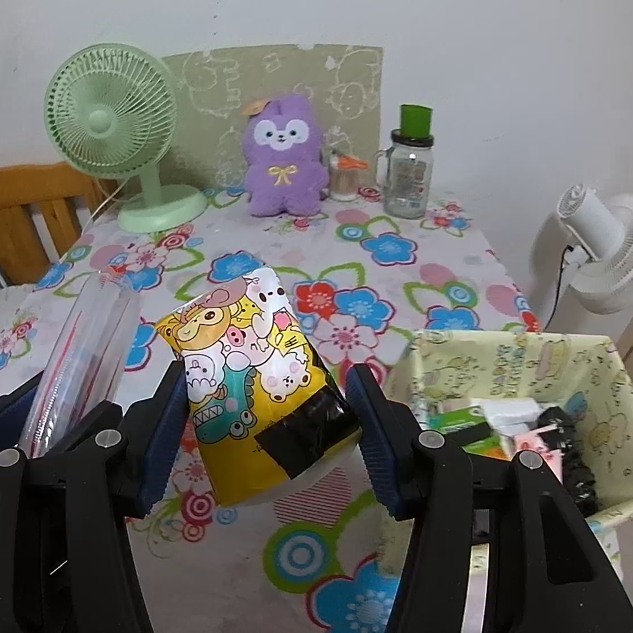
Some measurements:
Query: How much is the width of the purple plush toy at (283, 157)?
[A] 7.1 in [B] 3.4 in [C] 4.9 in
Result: C
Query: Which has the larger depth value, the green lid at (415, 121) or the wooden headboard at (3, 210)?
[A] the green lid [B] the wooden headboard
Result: B
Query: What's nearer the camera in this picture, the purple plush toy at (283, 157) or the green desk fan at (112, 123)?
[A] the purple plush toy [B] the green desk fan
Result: B
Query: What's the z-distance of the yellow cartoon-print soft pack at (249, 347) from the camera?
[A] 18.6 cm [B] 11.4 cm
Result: B
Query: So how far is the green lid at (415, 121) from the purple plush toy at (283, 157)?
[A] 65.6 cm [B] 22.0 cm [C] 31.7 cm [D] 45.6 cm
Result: B
